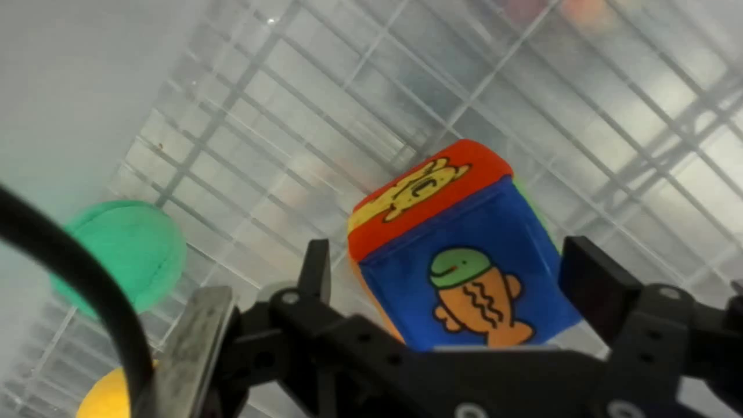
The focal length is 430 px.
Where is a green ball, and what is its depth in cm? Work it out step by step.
Location: (127, 233)
Endpoints: (100, 204), (173, 287)
Apparent span = sqrt((173 - 100)^2 + (287 - 204)^2) = 111 px
Actual span ≈ 5.6 cm
Distance from the camera = focal length * actual span / apparent span = 430 * 5.6 / 111 = 21.7 cm
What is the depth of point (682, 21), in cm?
21.4
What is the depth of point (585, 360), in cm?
9.3
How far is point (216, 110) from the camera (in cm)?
23.6
